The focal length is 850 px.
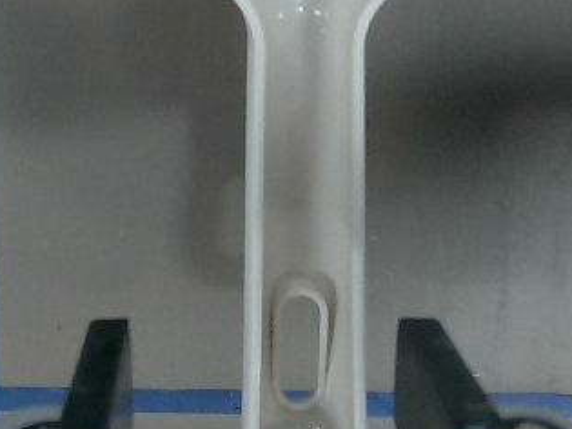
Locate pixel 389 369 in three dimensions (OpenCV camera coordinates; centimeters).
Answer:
(3.7, 5.6, 31.8)

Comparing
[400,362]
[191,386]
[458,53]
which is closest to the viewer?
[400,362]

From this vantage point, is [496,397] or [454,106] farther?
[496,397]

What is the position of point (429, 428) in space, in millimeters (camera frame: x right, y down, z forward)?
(22, 33, 137)

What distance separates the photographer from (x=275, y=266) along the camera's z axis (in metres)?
0.237

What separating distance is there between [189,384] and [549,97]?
16.1 centimetres

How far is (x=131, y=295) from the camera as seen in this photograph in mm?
301

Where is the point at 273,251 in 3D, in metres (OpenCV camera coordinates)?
(-0.004, 0.010, 0.236)

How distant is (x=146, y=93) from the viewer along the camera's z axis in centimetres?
28.3

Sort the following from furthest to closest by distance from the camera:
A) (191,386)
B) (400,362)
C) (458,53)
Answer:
(191,386)
(458,53)
(400,362)

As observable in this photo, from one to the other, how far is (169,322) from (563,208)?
0.473 ft

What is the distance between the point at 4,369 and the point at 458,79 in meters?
0.190

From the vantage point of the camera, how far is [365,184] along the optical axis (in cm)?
29.9

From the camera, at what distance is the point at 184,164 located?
0.290m

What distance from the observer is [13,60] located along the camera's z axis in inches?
10.84

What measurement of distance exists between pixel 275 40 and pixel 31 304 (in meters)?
0.139

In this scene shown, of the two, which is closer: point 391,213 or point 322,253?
point 322,253

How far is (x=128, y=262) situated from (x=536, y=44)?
0.158 metres

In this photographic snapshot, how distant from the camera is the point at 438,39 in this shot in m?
0.288

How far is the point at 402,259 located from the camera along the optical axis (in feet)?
1.006

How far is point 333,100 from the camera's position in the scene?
0.226m

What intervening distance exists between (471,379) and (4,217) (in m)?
0.201

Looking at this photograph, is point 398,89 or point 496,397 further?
point 496,397
